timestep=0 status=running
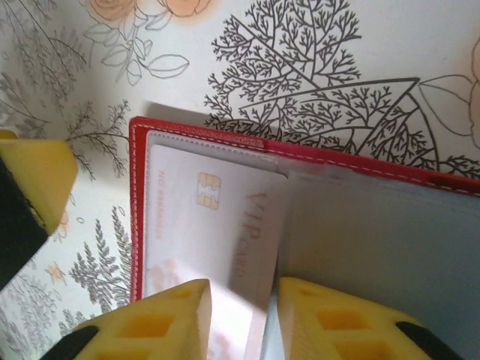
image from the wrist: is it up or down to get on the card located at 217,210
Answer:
up
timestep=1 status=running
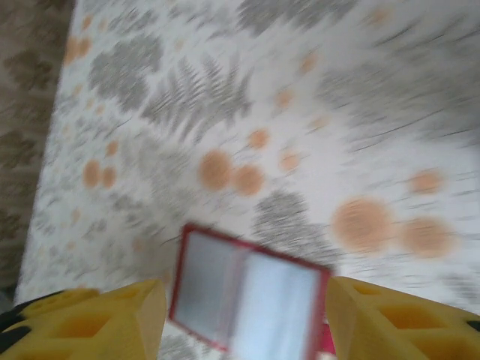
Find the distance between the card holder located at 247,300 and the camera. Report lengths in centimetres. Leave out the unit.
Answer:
26.1
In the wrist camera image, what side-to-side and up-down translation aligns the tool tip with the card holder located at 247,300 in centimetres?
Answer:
0.5 to the right / 13.7 down
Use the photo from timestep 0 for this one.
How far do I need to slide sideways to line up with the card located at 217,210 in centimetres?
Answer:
0.9 to the left
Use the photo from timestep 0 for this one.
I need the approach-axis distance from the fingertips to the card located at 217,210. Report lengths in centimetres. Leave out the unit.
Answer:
1.6
